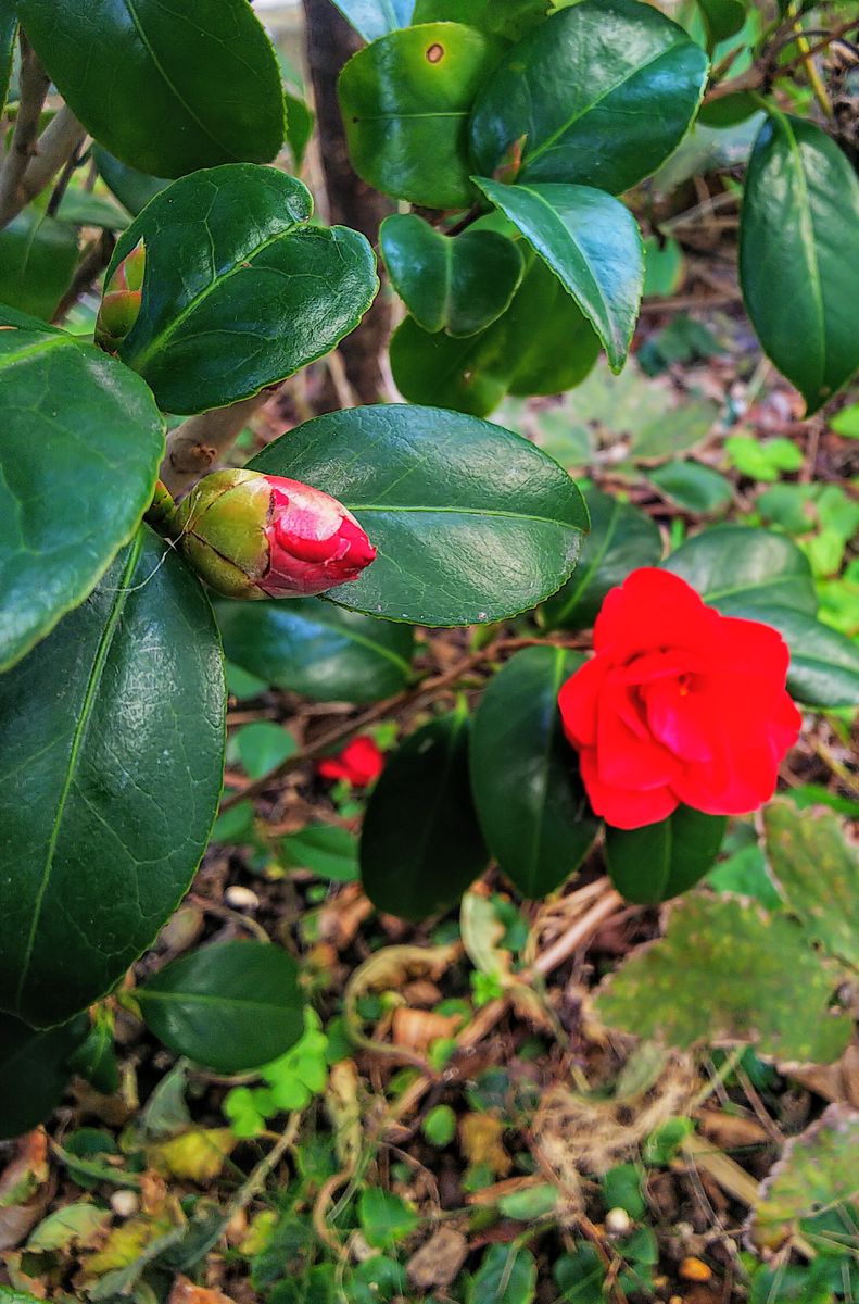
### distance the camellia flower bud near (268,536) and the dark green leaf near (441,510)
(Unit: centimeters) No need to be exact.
5

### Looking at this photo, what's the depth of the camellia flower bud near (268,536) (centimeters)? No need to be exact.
19

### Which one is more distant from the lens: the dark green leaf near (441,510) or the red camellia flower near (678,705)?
red camellia flower

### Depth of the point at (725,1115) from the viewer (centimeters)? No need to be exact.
45

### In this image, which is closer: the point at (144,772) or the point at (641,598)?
point at (144,772)

